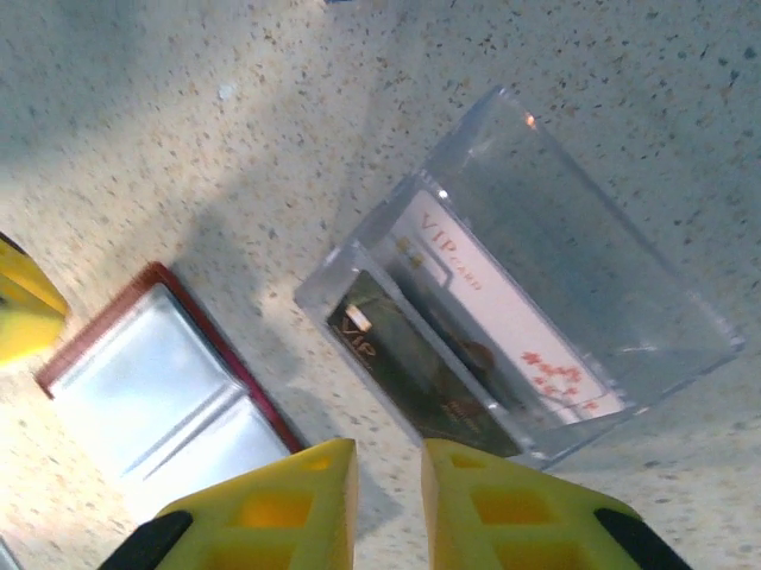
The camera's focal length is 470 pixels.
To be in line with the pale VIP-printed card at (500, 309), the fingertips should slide 3.7 centimetres right.
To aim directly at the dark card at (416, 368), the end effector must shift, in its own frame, down.
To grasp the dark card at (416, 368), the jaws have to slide right.
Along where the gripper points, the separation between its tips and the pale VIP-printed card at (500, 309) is 6.8 centimetres.
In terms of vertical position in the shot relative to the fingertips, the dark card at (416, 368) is further up.
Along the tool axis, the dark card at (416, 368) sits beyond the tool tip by 7.6 centimetres.
